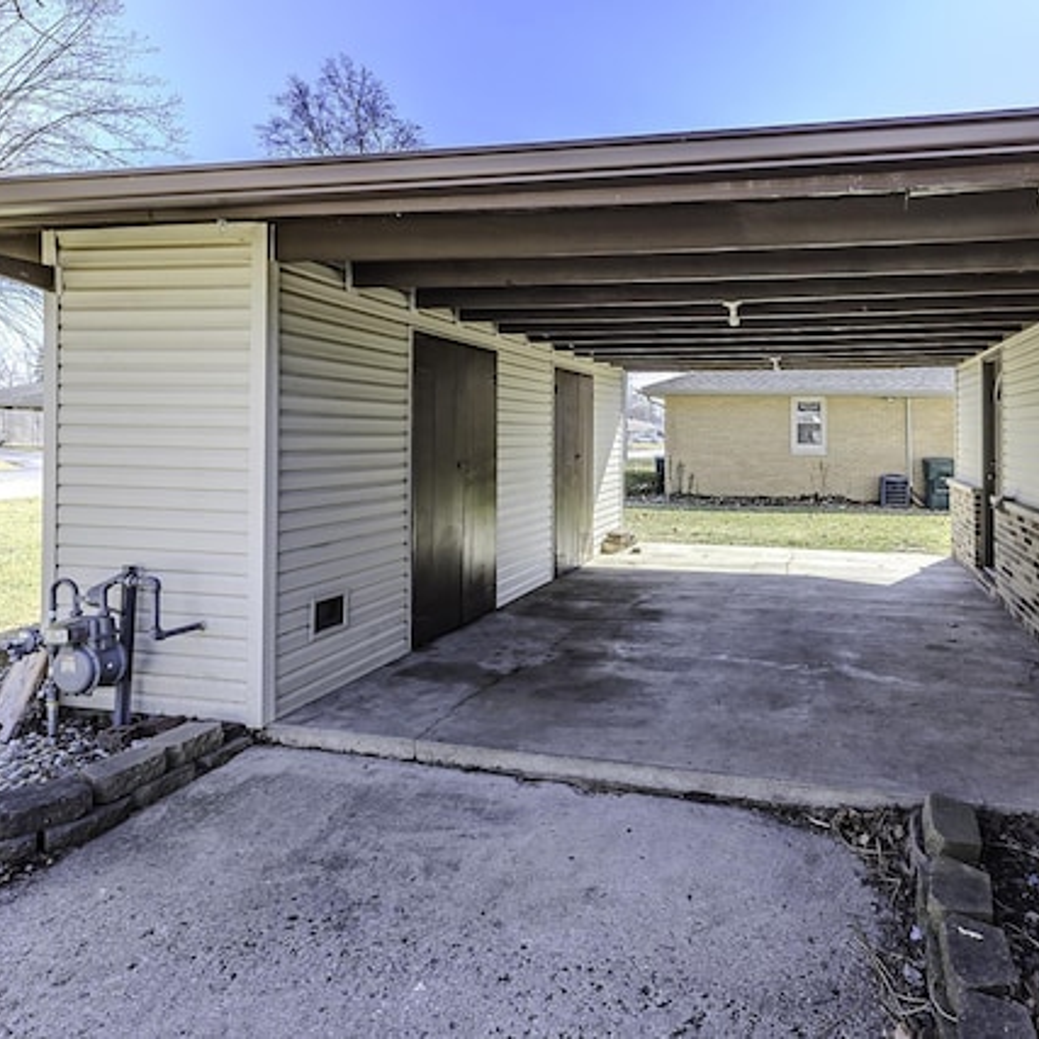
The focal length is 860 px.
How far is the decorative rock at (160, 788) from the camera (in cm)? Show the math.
Edges: (133, 802), (195, 769)
Real size: about 28.4 cm
Size in the image = sqrt((195 - 133)^2 + (802 - 769)^2) = 70 px
Distance = focal length * real size / size in the image = 860 * 28.4 / 70 = 348.9 cm
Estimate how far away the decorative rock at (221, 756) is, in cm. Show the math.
Edges: (199, 770), (251, 737)
Real size: about 27.4 cm
Size in the image = sqrt((251 - 199)^2 + (770 - 737)^2) = 62 px
Distance = focal length * real size / size in the image = 860 * 27.4 / 62 = 380.1 cm
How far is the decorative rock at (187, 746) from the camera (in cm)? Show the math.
Edges: (165, 752), (223, 728)
Real size: about 27.2 cm
Size in the image = sqrt((223 - 165)^2 + (752 - 728)^2) = 63 px
Distance = focal length * real size / size in the image = 860 * 27.2 / 63 = 371.3 cm
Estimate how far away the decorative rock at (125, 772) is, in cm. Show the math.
Edges: (91, 788), (168, 752)
Real size: about 33.0 cm
Size in the image = sqrt((168 - 91)^2 + (788 - 752)^2) = 85 px
Distance = focal length * real size / size in the image = 860 * 33.0 / 85 = 333.9 cm
